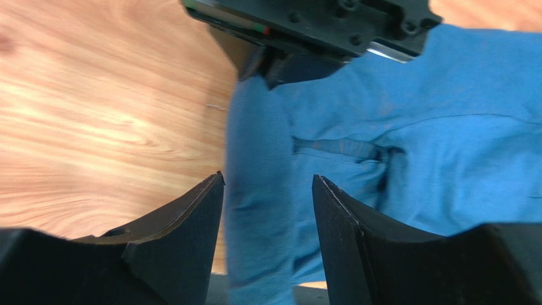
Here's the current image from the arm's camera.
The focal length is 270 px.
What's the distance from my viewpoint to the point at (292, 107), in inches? Estimated at 8.4 inches.
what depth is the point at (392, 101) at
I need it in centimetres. The camera is 23.5 centimetres from the point at (392, 101).
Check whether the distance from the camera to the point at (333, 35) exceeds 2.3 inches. Yep
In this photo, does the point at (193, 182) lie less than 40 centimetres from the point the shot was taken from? Yep
